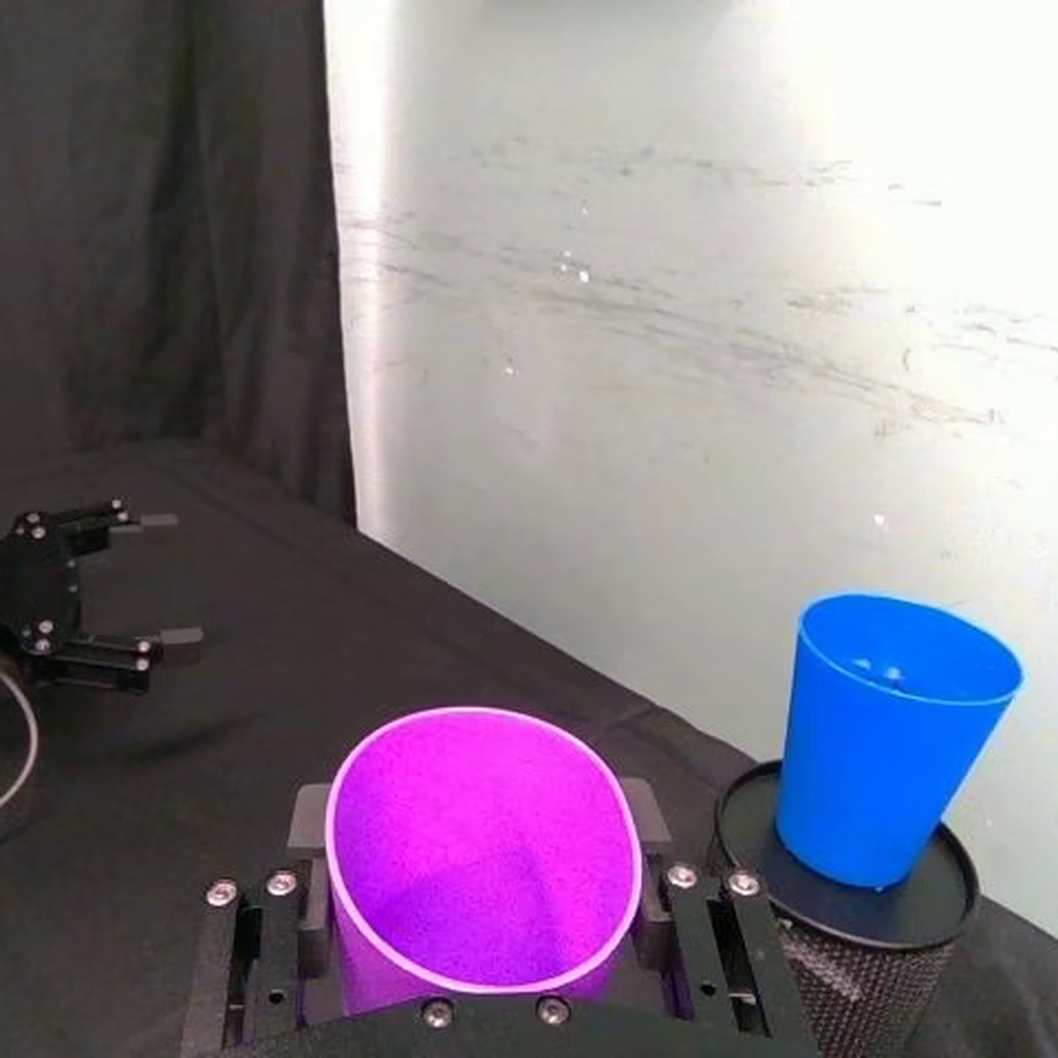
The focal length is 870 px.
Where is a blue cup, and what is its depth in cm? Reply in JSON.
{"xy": [876, 765], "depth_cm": 25.5}
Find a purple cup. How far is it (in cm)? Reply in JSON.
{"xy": [479, 827], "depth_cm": 16.9}
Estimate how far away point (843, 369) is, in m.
0.680
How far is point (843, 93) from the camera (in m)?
0.627
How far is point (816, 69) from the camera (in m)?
0.635
